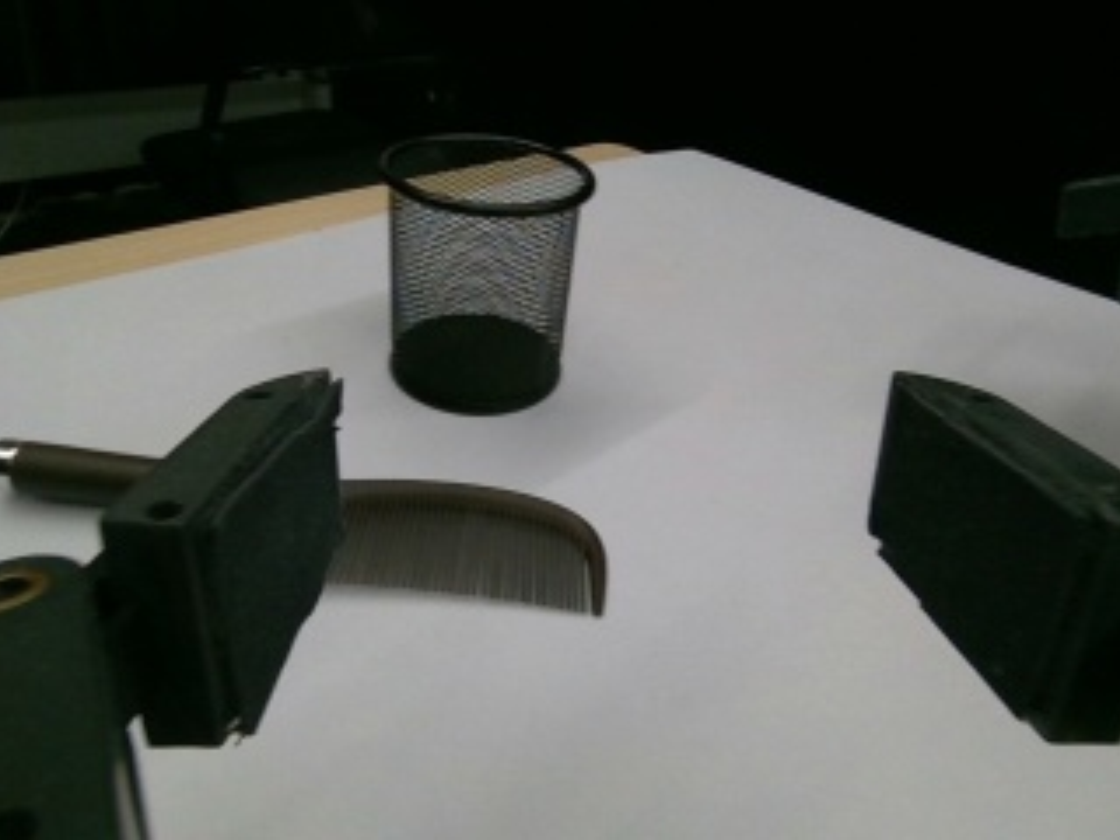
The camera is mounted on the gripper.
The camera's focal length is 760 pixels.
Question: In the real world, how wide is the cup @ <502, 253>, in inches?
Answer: 2.9 in.

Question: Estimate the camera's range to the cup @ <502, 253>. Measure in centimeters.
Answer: 29.8 cm.

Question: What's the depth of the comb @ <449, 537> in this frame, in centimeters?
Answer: 27.3 cm.

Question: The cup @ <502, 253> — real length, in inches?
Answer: 5.1 in.

